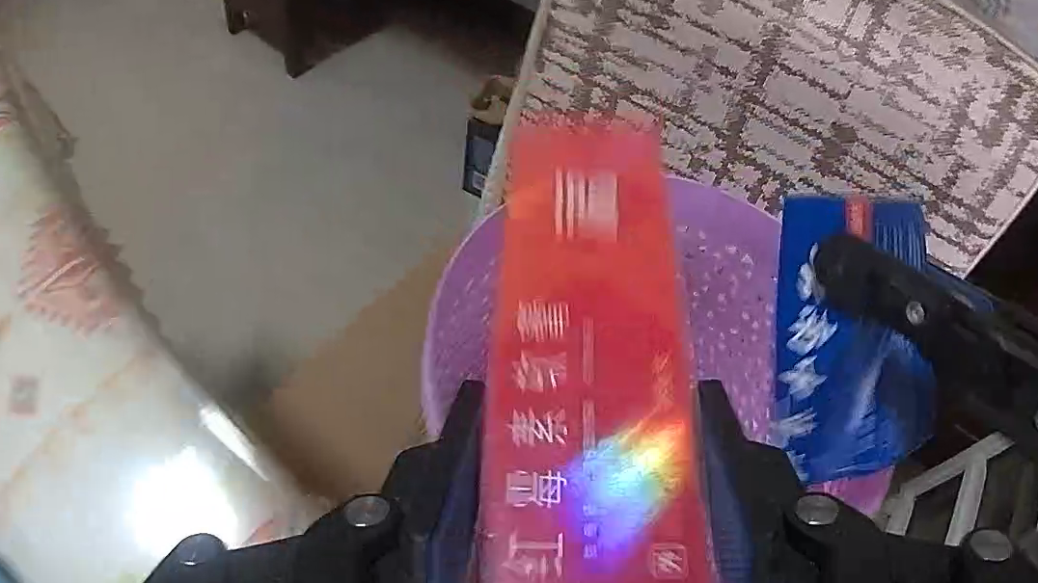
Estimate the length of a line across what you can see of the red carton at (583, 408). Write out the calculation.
Real span: about 3.9 cm
Edge pixels: (486, 405), (693, 413)
Span in the image = sqrt((693 - 486)^2 + (413 - 405)^2) = 207 px
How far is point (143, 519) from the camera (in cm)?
15.6
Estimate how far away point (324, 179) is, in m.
1.221
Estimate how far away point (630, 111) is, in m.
0.467
